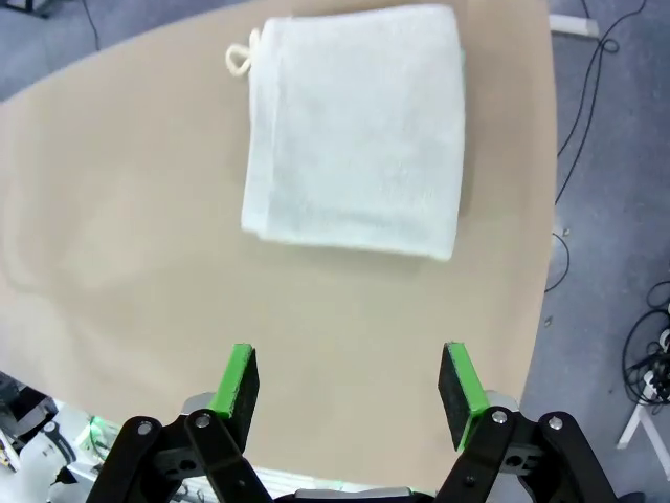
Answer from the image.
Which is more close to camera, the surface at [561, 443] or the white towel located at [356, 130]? surface at [561, 443]
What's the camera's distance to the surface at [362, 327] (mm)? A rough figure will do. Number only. 387
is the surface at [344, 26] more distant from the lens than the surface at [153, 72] No
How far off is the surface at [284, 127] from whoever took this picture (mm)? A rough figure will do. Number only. 291
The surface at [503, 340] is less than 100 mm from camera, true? No
